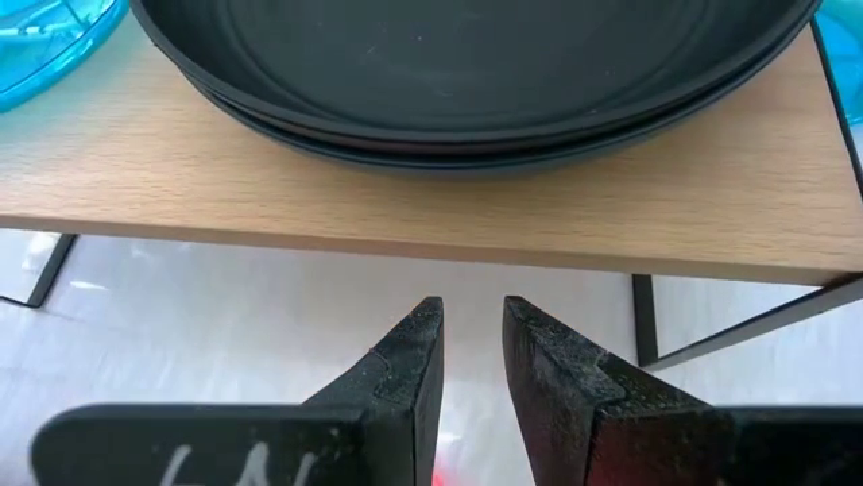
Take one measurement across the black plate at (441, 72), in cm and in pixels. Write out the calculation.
Real span ≈ 12.4 cm
Opposite edges: (184, 71), (736, 71)
Apparent span = 736 − 184 = 552 px
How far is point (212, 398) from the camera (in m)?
0.26
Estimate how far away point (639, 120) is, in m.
0.10
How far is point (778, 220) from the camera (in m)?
0.12
